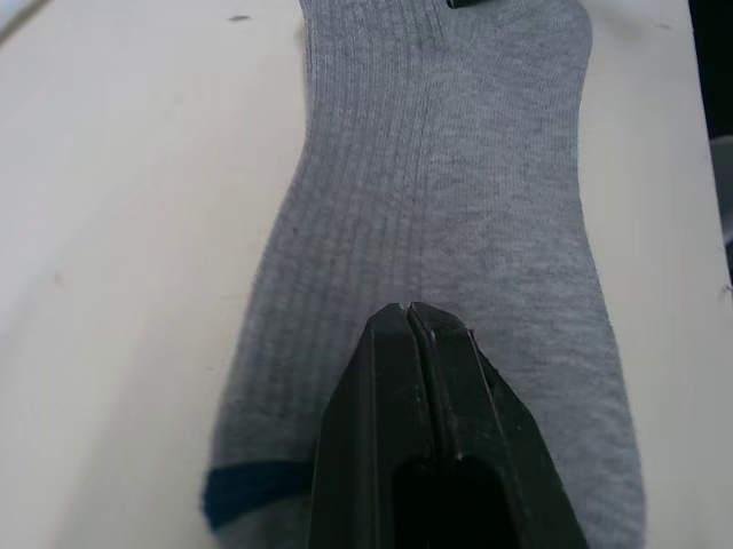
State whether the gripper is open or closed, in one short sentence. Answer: The gripper is closed.
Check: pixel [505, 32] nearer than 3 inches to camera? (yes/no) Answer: no
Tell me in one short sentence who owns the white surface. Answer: I can't tell from the photo who owns the white surface.
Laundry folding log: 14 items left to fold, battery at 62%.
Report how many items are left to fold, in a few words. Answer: 14 items
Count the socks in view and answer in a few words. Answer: One sock
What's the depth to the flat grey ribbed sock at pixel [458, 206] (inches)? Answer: 4.3 inches
